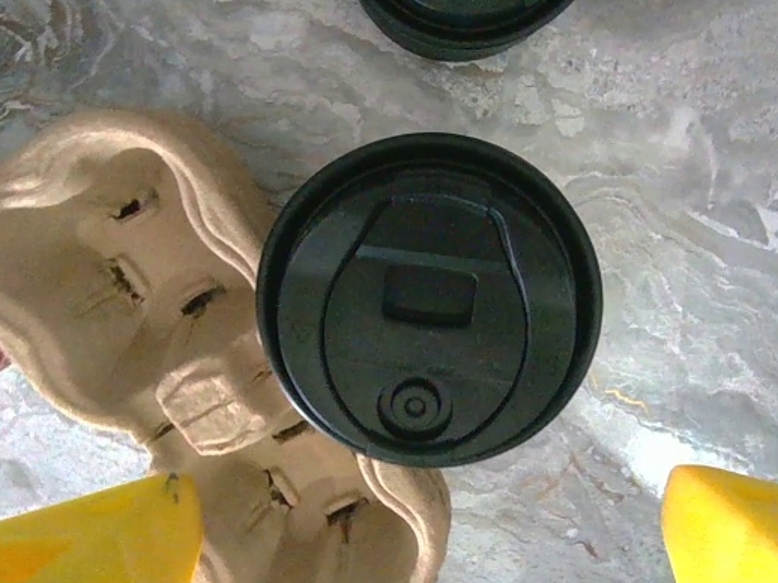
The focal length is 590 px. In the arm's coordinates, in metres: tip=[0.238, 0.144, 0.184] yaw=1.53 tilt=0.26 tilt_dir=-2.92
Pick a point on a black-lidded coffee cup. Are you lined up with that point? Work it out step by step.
Black-lidded coffee cup: pixel (428, 299)
Where the gripper would land: (444, 383)
Offset right in the image ~ -0.004 m
Offset up in the image ~ 0.021 m
Image right, in the arm's axes = (cos(yaw), sin(yaw)) = (cos(1.53), sin(1.53)) = (0.041, 0.999)
Image up, in the arm's axes = (-sin(yaw), cos(yaw)) = (-0.999, 0.041)
Move = offset right * image right + offset up * image up = -0.004 * (0.041, 0.999) + 0.021 * (-0.999, 0.041) = (-0.021, -0.003) m
Target = tip + move = (0.238, 0.144) + (-0.021, -0.003) = (0.217, 0.141) m
Length of the move = sqrt((-0.021)**2 + (-0.003)**2) = 0.021 m
Lined up (within 0.02 m)? 0.021 >= 0.02, so no
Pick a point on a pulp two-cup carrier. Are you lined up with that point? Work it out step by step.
Pulp two-cup carrier: pixel (123, 292)
Where the gripper would land: (444, 383)
Offset right in the image ~ -0.134 m
Offset up in the image ~ 0.004 m
Image right, in the arm's axes = (cos(yaw), sin(yaw)) = (cos(1.53), sin(1.53)) = (0.041, 0.999)
Image up, in the arm's axes = (-sin(yaw), cos(yaw)) = (-0.999, 0.041)
Move = offset right * image right + offset up * image up = -0.134 * (0.041, 0.999) + 0.004 * (-0.999, 0.041) = (-0.009, -0.134) m
Target = tip + move = (0.238, 0.144) + (-0.009, -0.134) = (0.229, 0.010) m
Length of the move = sqrt((-0.009)**2 + (-0.134)**2) = 0.134 m
Lined up (within 0.02 m)? 0.134 >= 0.02, so no
